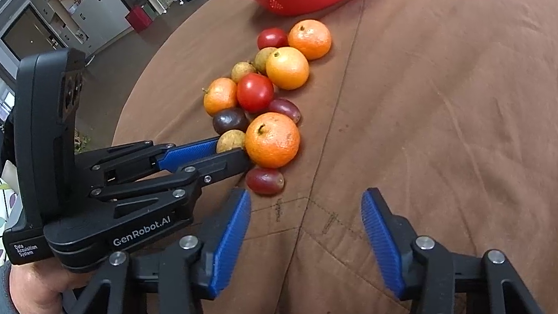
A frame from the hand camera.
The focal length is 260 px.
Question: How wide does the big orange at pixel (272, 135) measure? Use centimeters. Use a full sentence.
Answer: Edge to edge, the big orange at pixel (272, 135) spans 3.7 cm.

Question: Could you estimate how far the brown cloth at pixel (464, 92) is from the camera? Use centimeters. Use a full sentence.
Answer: From the viewpoint of this photo, the brown cloth at pixel (464, 92) is 15.9 cm away.

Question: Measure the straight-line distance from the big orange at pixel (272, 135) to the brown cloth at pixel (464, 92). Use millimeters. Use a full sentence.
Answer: Measured point to point, the big orange at pixel (272, 135) and the brown cloth at pixel (464, 92) are 141 mm apart.

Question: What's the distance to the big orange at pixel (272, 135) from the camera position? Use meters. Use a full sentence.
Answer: The big orange at pixel (272, 135) appears at a camera distance of 0.165 m.

